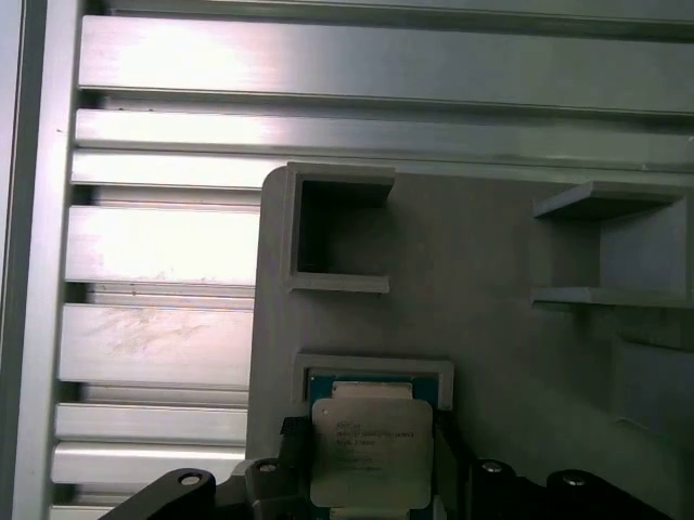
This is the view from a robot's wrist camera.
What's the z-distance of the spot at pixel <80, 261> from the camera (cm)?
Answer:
~17.3 cm.
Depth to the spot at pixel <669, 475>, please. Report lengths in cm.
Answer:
~16.7 cm.
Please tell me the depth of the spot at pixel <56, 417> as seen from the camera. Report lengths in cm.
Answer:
~17.0 cm.
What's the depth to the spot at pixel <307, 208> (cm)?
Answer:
~16.0 cm.
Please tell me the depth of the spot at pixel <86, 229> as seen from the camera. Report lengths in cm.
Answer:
~17.4 cm.
